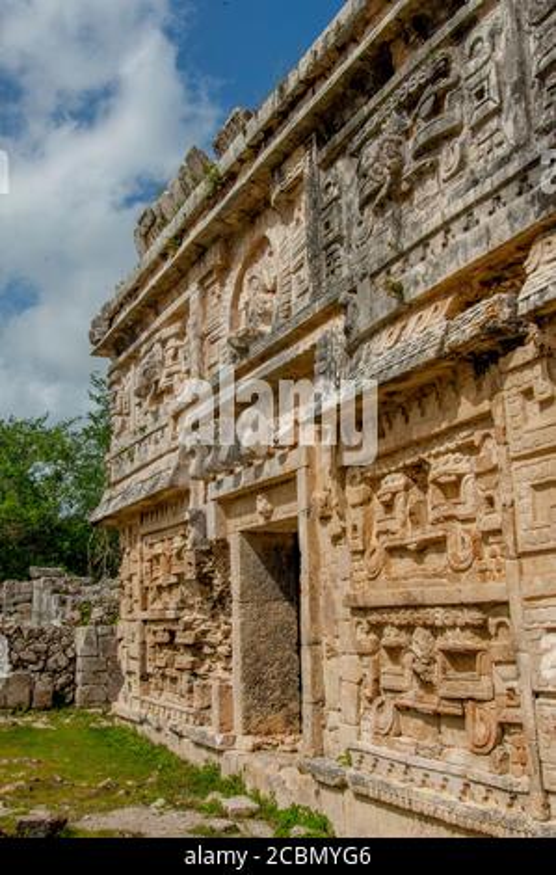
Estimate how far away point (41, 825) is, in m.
5.60
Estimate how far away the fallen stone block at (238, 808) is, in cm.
643.8
